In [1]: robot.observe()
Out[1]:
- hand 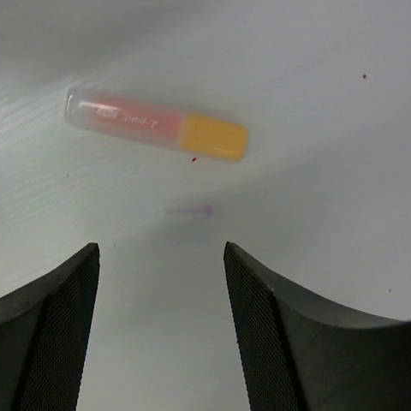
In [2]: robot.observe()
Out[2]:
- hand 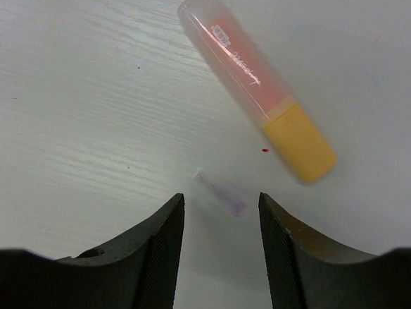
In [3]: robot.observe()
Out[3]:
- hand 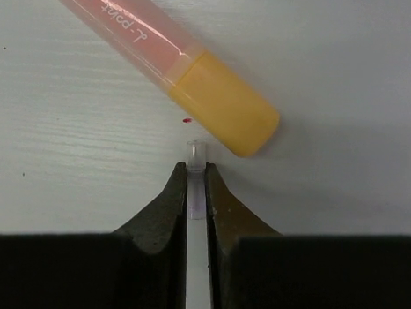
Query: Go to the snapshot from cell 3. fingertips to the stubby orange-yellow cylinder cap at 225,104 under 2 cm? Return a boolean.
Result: False
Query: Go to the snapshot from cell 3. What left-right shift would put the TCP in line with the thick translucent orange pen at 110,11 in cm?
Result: Left by 3.2 cm
